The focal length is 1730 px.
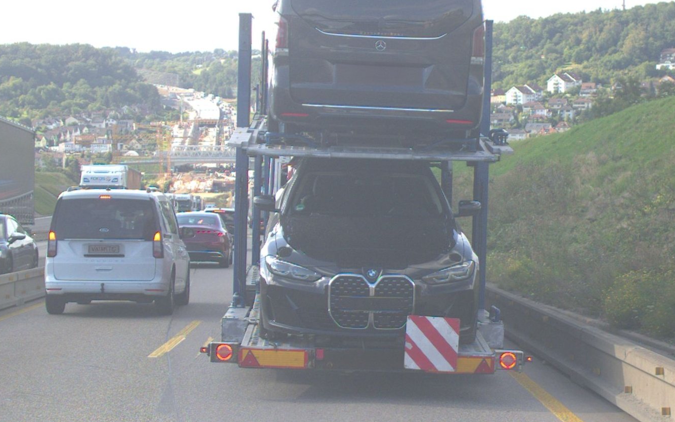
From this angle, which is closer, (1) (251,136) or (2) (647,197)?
(1) (251,136)

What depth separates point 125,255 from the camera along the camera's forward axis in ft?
79.1

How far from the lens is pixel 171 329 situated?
73.9 feet

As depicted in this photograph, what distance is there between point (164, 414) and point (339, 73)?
10.3ft

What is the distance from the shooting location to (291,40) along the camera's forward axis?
1419cm

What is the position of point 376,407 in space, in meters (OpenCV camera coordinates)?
(0.31, 1.56, 13.87)

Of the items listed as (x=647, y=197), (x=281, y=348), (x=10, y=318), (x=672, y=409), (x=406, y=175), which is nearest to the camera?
(x=672, y=409)

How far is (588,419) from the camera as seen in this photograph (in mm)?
13213

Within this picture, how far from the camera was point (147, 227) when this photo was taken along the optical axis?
2401 centimetres

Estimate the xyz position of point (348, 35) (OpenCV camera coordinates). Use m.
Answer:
(0.09, -1.41, 14.06)

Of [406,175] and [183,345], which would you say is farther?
[183,345]

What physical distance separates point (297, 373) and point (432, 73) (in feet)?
8.73

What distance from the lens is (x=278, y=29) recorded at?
46.7ft

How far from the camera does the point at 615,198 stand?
54689mm

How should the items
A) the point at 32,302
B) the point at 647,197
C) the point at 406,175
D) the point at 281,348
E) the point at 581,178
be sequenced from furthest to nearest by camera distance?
1. the point at 581,178
2. the point at 647,197
3. the point at 32,302
4. the point at 406,175
5. the point at 281,348

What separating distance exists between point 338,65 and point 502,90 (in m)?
1.36

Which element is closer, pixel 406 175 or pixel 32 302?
pixel 406 175

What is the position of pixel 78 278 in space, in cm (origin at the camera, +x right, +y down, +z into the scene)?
(-358, 93, 2402)

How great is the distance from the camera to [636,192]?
53.1 meters

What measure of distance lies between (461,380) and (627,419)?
4.45 ft

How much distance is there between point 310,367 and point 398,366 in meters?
0.70

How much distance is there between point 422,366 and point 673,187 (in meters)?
37.1

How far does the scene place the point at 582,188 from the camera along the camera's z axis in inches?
2271
